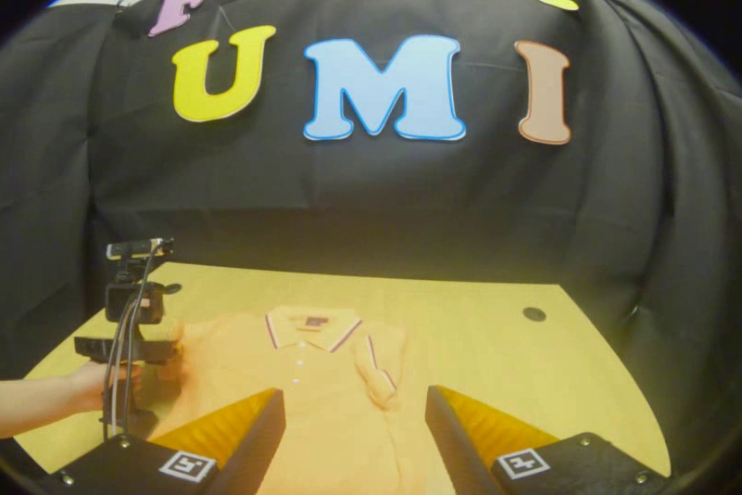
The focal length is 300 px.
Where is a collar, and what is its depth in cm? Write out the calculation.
Position in the image: (335, 321)
Edge pixels: (267, 326), (352, 332)
Apparent size = sqrt((352 - 267)^2 + (332 - 326)^2) = 85 px
Actual size: about 15.5 cm
Depth = focal length * actual size / apparent size = 300 * 15.5 / 85 = 54.7 cm
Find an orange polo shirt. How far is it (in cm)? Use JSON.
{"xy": [331, 458], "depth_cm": 28.1}
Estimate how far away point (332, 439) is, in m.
0.31
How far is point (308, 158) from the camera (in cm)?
62.8
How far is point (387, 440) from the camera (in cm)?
30.7
